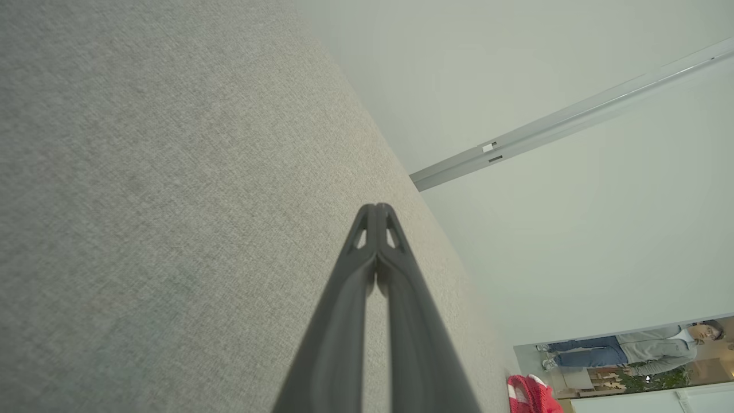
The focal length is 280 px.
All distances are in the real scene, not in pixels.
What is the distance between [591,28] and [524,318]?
103.4 cm

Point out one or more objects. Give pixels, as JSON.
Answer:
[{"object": "person", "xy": [630, 347]}]

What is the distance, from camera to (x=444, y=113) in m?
0.69

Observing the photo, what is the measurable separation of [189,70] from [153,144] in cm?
6.3

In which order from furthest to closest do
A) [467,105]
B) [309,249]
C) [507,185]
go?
1. [507,185]
2. [467,105]
3. [309,249]

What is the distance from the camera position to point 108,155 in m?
0.12

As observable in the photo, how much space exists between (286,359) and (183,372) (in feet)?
0.18

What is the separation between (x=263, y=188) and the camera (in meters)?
0.19

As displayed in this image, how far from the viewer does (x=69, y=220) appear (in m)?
0.11

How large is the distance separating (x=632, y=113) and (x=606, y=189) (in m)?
0.21

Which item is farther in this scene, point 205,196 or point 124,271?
point 205,196

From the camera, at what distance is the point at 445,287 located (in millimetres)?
392

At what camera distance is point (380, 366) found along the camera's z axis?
223mm

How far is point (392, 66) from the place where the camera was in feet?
2.12

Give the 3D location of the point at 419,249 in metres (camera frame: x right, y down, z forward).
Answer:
(0.066, 0.070, 0.362)

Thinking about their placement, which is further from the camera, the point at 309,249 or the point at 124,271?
the point at 309,249

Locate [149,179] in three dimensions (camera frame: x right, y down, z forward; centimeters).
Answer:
(-10.8, -0.8, 13.5)

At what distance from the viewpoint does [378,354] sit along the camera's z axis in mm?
226
